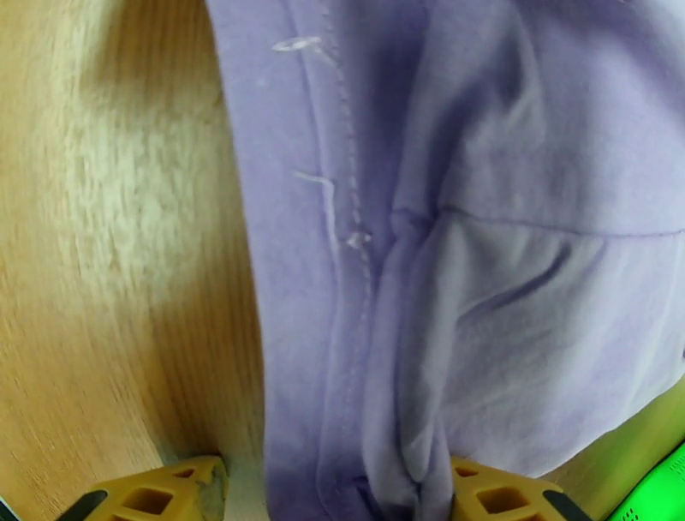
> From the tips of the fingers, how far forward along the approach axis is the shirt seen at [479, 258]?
Roughly 6 millimeters.
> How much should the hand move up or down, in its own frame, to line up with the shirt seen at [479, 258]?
58 millimeters up in the wrist view.
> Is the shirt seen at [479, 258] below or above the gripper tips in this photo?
In the photo, the shirt seen at [479, 258] is above the gripper tips.
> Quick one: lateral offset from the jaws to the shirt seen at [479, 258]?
For the shirt seen at [479, 258]: 27 millimeters right.
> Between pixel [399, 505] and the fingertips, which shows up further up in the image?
The fingertips are further up in the image.
